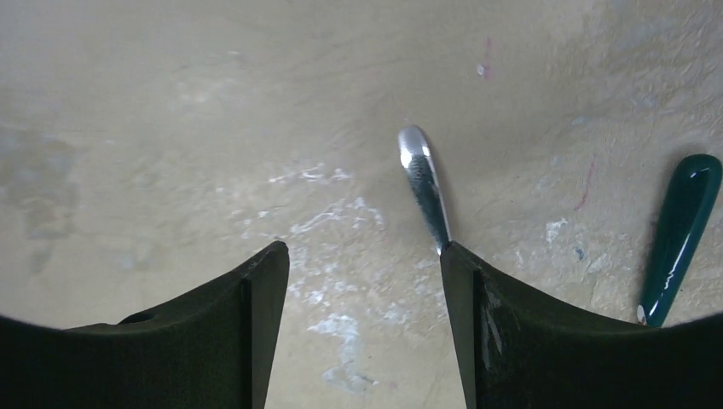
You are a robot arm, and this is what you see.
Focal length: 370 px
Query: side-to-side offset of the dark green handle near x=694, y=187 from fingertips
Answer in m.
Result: Right 0.143 m
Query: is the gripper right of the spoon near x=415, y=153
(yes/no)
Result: No
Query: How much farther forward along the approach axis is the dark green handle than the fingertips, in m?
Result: Around 0.025 m
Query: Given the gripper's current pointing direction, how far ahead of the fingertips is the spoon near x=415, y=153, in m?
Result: Around 0.056 m
